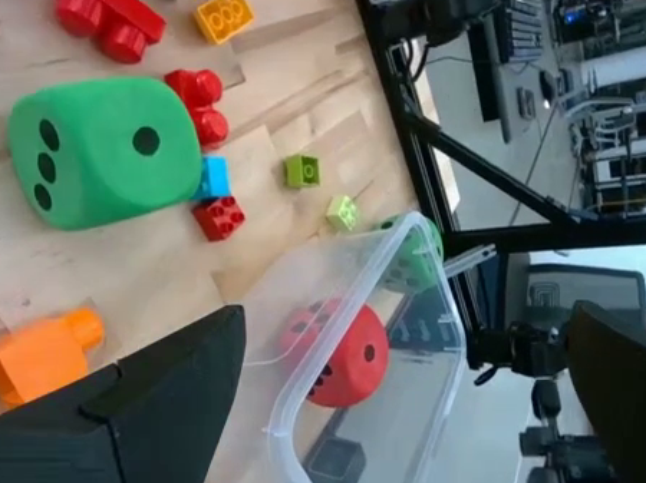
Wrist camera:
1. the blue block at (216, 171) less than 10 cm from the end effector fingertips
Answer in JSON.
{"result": false}
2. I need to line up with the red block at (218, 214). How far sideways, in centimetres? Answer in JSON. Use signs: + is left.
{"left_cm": 12.9}
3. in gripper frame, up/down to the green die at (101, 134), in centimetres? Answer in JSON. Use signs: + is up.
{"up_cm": 2.5}
